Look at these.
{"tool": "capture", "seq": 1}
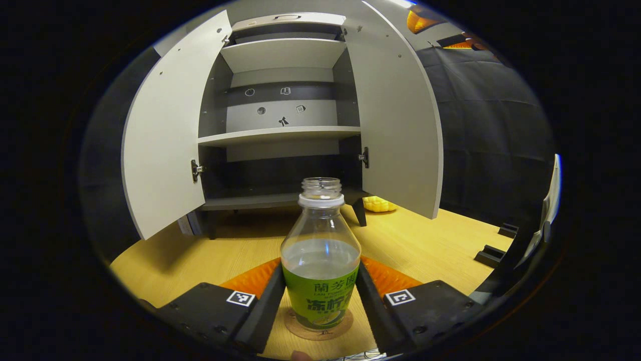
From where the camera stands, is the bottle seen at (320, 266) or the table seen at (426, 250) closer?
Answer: bottle
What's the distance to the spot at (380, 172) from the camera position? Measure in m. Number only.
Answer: 0.340
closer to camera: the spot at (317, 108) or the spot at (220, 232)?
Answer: spot at (220, 232)
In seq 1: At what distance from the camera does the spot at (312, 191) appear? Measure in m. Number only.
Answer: 0.108
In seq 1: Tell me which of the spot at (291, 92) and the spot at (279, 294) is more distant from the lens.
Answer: spot at (291, 92)
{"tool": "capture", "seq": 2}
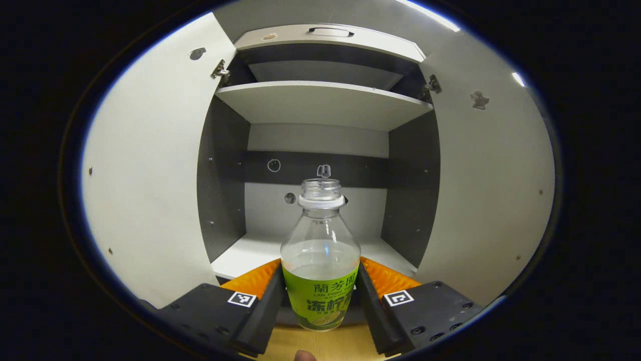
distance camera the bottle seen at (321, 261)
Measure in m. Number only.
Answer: 0.093
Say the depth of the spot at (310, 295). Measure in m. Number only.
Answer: 0.091
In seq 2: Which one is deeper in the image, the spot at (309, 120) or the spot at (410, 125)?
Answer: spot at (309, 120)
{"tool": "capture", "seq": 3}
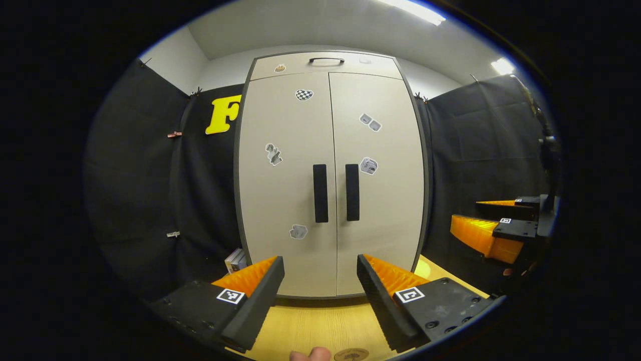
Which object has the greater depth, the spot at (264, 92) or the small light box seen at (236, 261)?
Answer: small light box seen at (236, 261)
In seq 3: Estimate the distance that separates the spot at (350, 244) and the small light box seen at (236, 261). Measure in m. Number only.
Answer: 0.397
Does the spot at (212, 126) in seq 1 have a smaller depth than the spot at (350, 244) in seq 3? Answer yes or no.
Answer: no
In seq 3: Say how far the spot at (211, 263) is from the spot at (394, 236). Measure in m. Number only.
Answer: 1.150
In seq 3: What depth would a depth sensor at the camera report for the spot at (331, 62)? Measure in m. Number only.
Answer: 0.368
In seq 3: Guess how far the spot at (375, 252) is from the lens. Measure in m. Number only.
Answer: 0.388
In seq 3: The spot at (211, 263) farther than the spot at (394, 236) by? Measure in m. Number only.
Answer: 0.403
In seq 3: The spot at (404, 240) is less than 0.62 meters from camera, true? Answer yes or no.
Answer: yes
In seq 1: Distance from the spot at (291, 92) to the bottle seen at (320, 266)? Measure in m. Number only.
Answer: 0.753
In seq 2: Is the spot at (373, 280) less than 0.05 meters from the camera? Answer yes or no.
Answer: no
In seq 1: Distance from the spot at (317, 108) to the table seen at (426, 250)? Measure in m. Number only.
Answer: 0.726
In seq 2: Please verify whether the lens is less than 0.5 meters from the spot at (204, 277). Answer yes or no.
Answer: yes
